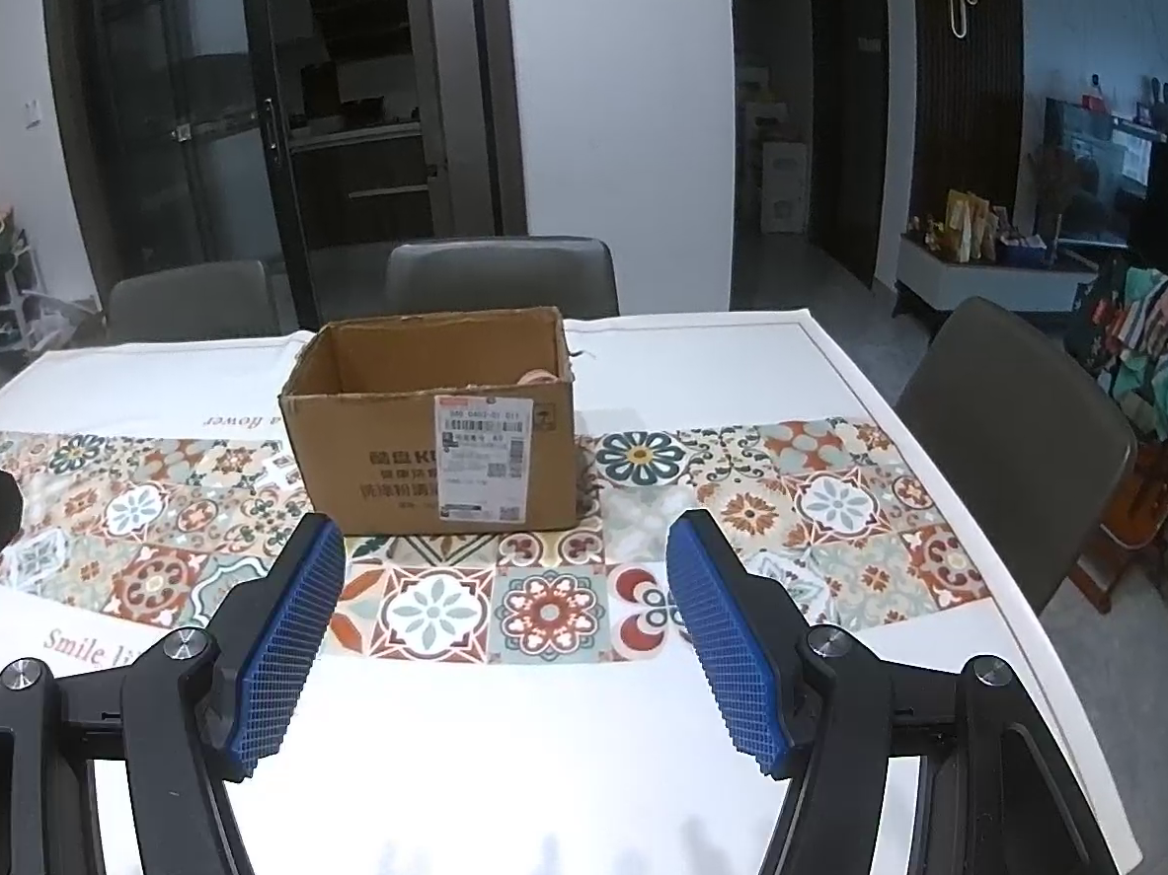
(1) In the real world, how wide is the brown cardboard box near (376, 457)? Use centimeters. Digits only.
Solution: 22.7
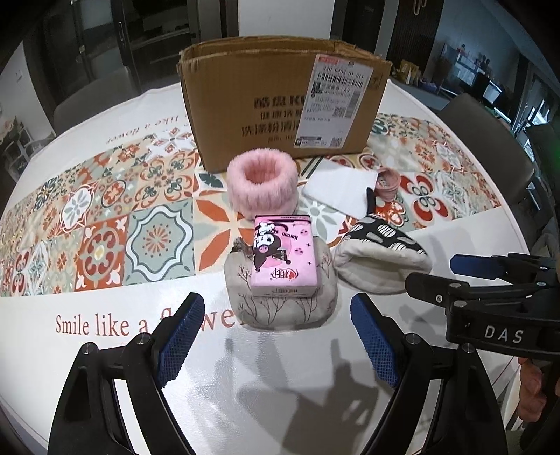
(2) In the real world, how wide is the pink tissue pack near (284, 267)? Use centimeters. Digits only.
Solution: 4.9
